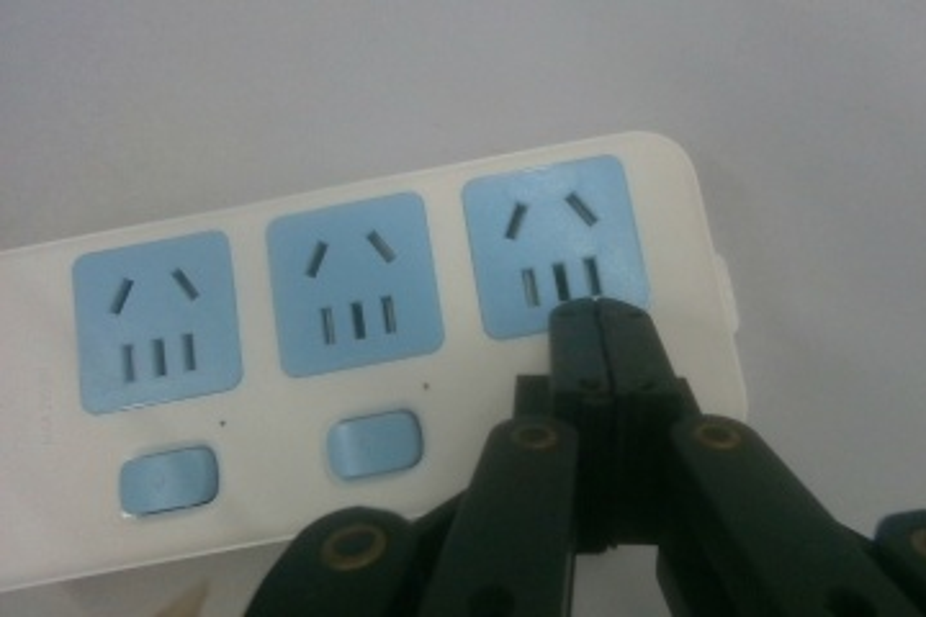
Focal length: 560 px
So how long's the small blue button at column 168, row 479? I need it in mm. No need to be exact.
approx. 19 mm
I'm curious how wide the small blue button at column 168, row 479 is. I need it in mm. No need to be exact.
approx. 11 mm
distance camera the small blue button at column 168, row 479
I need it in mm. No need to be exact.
approx. 109 mm
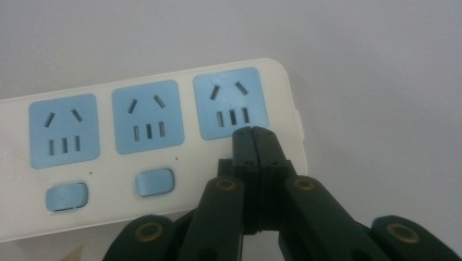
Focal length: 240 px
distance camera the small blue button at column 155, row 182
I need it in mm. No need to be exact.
approx. 111 mm
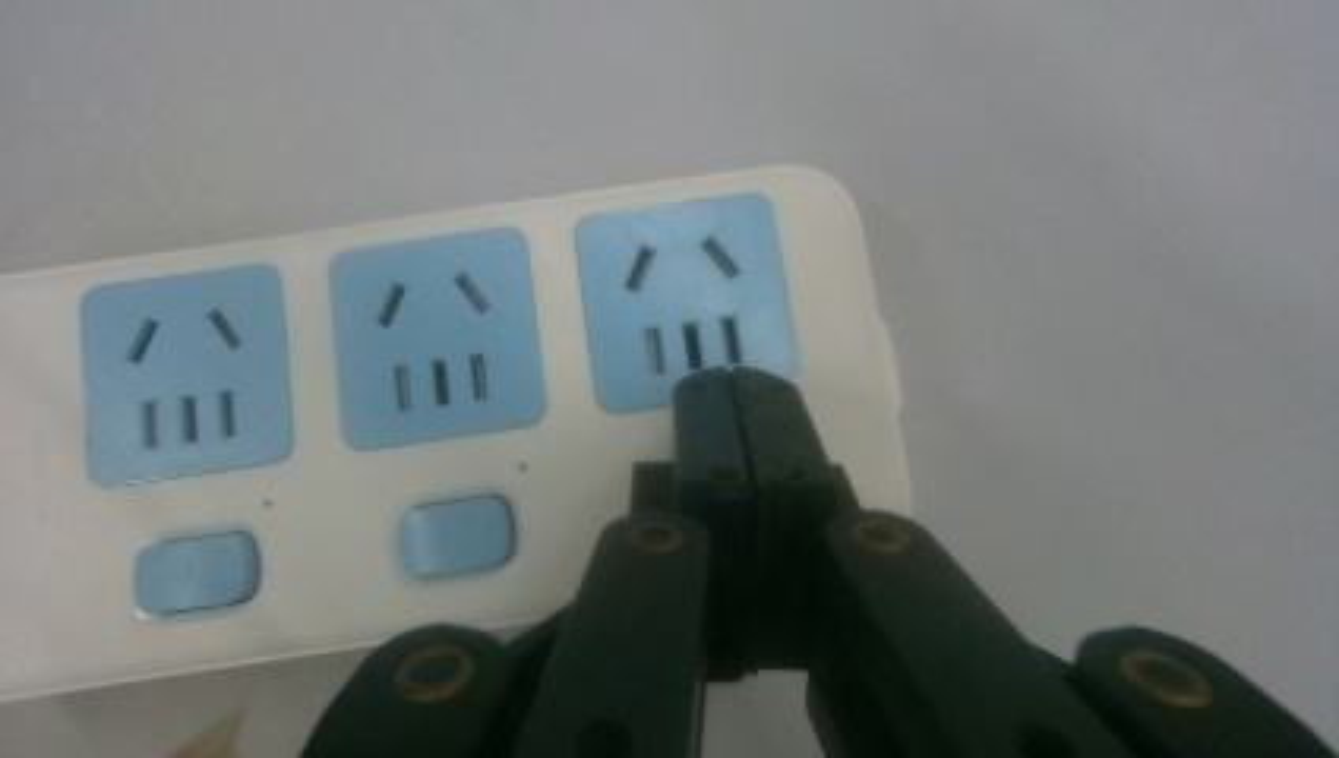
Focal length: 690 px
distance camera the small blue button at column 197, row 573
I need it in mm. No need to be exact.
approx. 107 mm
